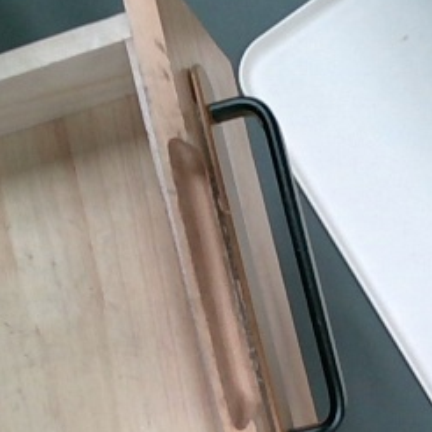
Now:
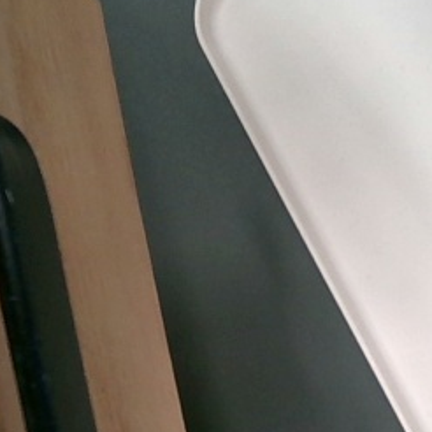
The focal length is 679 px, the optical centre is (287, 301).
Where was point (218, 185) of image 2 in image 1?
hidden
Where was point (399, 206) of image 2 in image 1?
[376, 190]
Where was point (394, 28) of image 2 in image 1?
[368, 83]
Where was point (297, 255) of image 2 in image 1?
[312, 225]
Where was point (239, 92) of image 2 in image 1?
hidden
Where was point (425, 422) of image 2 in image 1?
[401, 326]
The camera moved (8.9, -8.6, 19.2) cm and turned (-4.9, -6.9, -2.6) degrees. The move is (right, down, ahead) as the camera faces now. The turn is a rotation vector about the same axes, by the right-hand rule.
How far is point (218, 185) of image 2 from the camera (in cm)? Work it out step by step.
In image 1: hidden, so can't triangulate
Depth ~ 38.7 cm
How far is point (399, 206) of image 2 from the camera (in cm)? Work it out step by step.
In image 1: (376, 190)
Lens distortion: small
Corrected for the turn = (376, 190) rotated by (4.9, 6.9, 2.6) degrees = (470, 132)
Shift in y = 132 - 206 = -74 px
Pixels from centre = 132 - 301 = -169 px
Depth = (focal length * move down - pixels from centre * move ahead) / shift = (679 * (-8.6) - (-169) * 19.2) / (-74) = (-5839.4 - (-3244.8)) / (-74) = -2594.6 / (-74) = 35.1 cm
